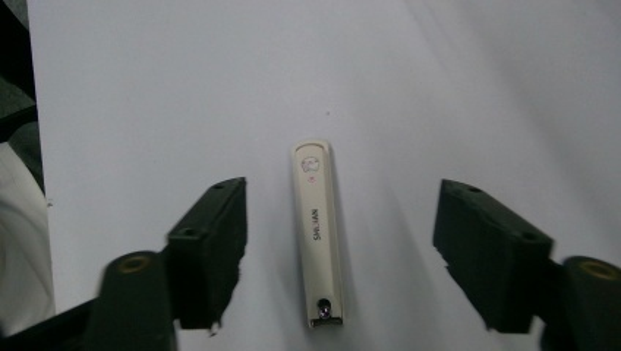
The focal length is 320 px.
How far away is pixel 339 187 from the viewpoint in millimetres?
131

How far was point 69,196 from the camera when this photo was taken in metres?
0.14

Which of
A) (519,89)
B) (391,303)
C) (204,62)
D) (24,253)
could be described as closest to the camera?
(391,303)

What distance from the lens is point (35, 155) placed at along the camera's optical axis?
0.26 metres

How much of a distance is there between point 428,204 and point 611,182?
6.9 centimetres

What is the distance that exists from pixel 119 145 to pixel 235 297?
0.09m

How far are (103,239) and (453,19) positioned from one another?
7.35 inches

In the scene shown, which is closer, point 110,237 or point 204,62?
point 110,237

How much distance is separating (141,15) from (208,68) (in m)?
0.05

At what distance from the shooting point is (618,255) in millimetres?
113

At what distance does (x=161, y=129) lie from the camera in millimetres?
147

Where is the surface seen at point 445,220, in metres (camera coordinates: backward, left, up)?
(-0.091, -0.039, -0.013)

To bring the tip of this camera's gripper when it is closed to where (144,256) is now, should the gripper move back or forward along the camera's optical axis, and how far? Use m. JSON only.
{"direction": "back", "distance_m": 0.048}

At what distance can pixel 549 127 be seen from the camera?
0.426 feet

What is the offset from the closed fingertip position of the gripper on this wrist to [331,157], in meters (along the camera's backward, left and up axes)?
(-0.023, 0.000, 0.014)

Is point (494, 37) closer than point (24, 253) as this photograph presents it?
Yes

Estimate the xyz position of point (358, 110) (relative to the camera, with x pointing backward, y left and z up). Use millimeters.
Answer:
(-140, -21, 29)

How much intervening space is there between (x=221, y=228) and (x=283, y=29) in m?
0.12

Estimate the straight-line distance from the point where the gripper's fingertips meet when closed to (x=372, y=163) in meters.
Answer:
0.03

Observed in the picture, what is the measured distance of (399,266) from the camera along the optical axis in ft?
0.39

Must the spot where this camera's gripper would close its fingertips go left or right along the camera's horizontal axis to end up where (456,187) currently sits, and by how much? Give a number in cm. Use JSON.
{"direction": "right", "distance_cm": 3.3}

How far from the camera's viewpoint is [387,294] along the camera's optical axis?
11.7 centimetres

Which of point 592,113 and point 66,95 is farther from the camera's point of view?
point 66,95

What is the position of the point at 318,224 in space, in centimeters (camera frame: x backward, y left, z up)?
(-12.2, -0.3, -1.9)

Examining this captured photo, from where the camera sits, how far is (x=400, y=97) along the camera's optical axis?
0.14 metres

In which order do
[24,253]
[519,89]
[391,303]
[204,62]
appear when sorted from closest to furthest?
1. [391,303]
2. [519,89]
3. [204,62]
4. [24,253]

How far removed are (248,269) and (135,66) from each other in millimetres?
117
